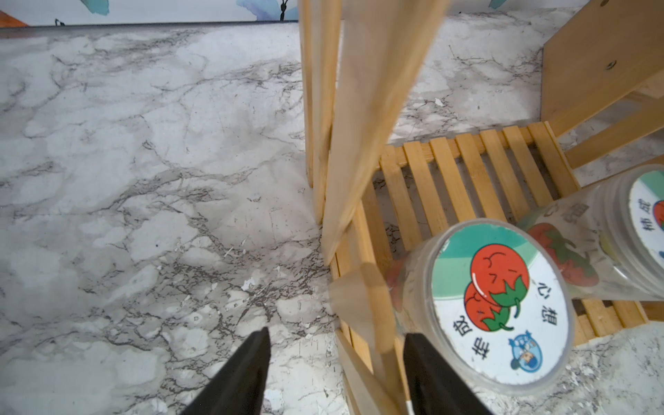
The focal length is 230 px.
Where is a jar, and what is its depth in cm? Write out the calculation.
Location: (598, 229)
Edges: (591, 186), (591, 297)
Size in the image = 297 - 186 = 111 px
Real size ~ 7.9 cm
Depth = focal length * real size / size in the image = 230 * 7.9 / 111 = 16.4 cm
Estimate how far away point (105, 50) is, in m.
0.272
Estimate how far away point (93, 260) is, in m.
0.207
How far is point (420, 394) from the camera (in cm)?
8.2
